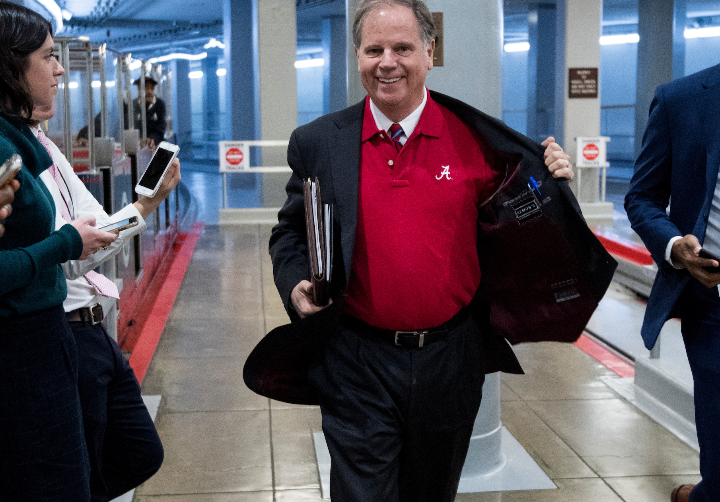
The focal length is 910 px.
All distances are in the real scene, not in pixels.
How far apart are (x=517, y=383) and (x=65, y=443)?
4.07m

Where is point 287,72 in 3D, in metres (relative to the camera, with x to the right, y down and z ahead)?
(-1.21, -2.94, 15.20)

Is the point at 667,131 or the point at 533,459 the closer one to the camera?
the point at 667,131

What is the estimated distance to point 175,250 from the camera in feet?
38.3

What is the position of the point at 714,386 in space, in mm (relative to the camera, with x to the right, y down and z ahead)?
(1058, 403, 2730)

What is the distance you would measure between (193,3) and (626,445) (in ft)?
65.3

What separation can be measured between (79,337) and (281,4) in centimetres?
1317

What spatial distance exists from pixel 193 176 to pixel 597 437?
23596mm

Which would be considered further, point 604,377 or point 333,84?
point 333,84

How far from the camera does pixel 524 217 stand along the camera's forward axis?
2.47 meters

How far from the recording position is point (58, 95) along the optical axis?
9.00 meters

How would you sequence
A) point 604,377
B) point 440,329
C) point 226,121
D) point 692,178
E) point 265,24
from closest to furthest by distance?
1. point 440,329
2. point 692,178
3. point 604,377
4. point 265,24
5. point 226,121

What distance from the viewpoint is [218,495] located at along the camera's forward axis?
4042 millimetres

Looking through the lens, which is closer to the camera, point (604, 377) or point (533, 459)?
point (533, 459)

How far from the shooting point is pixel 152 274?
9.49m

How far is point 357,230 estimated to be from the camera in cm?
243

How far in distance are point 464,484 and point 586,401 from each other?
1648mm

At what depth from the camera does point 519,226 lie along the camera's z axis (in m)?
2.48

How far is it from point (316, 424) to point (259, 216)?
9.81 m

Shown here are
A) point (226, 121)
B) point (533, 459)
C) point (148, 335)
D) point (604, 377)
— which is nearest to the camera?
point (533, 459)

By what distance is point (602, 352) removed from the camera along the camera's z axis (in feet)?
21.9

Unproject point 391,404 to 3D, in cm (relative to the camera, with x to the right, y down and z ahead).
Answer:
(8, 40, 236)

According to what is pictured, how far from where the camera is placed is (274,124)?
1549cm
